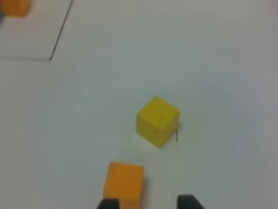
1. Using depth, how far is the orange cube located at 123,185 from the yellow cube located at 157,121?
Just about 9.7 cm.
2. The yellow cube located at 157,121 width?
roughly 5.4 cm
